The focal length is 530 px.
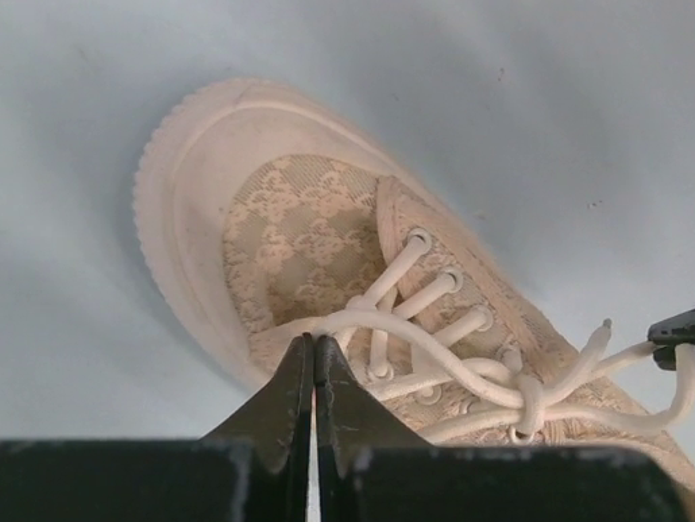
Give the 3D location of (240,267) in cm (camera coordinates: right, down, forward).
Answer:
(-3.3, 0.2, 16.0)

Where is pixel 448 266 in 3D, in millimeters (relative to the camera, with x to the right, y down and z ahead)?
(33, 2, 174)

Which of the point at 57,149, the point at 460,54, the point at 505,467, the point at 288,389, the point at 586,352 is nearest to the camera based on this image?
the point at 505,467

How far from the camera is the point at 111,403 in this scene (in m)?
0.201

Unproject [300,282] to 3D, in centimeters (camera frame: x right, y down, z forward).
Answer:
(-1.6, 0.8, 18.1)

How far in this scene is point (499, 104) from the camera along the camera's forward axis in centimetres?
23.0

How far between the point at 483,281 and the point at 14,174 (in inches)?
6.71

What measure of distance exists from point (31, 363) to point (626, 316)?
0.859ft

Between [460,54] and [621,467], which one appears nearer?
[621,467]

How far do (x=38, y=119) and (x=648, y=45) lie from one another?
256 mm

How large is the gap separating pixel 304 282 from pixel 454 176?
3.43 inches

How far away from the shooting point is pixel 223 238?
15.6 centimetres

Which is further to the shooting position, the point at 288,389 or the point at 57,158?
the point at 57,158

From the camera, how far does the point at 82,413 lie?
0.651 feet

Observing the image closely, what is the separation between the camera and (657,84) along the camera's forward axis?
0.813ft

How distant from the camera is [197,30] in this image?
0.197 meters

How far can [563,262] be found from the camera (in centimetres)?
24.5

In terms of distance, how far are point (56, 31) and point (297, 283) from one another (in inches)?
4.94

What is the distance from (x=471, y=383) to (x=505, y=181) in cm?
11.7

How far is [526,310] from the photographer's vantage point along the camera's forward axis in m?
0.179

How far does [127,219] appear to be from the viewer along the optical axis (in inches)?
7.74

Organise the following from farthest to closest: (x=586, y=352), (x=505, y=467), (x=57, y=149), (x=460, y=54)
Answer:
(x=460, y=54)
(x=57, y=149)
(x=586, y=352)
(x=505, y=467)

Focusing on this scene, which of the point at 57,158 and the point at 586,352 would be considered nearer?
the point at 586,352
